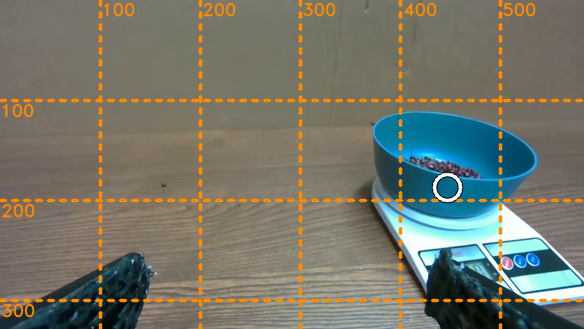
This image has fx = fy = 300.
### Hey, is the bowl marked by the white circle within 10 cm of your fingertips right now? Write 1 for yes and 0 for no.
0

